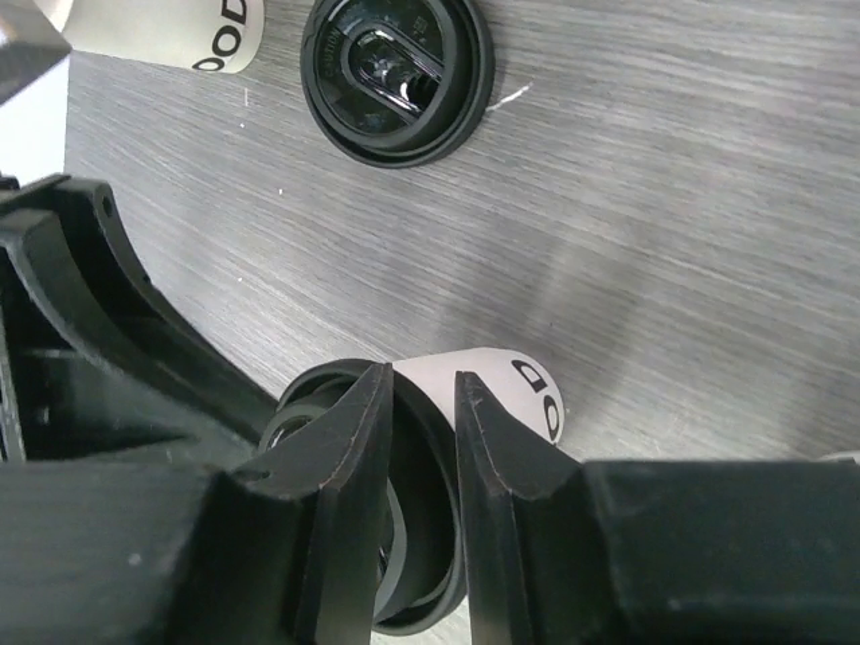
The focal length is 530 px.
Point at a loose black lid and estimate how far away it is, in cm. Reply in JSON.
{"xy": [394, 81], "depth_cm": 23.0}
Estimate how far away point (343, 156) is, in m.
0.300
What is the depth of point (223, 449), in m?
0.190
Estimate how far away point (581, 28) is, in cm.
22.0
